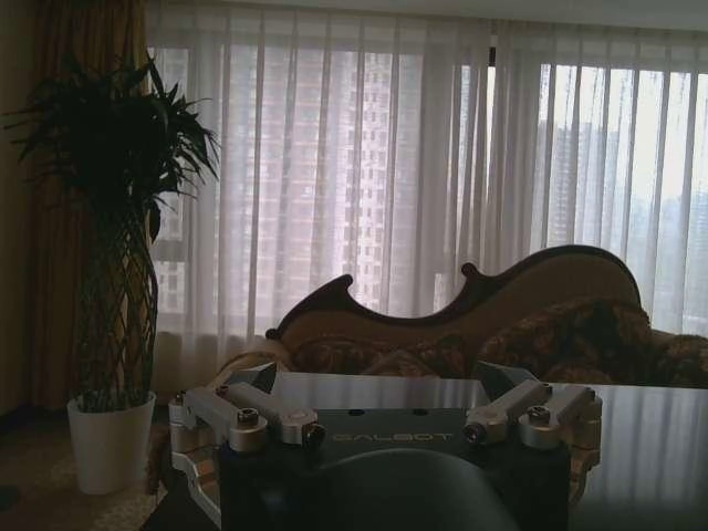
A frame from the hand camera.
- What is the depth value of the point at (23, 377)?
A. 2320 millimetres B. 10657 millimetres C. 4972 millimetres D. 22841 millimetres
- A
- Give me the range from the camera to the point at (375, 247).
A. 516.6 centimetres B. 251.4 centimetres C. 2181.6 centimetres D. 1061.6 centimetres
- B
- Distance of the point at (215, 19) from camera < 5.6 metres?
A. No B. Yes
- B
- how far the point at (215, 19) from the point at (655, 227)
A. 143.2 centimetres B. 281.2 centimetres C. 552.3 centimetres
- B
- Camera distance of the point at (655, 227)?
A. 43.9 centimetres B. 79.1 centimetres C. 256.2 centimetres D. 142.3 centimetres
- C
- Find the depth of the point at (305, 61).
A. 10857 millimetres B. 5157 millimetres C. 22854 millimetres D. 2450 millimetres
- D
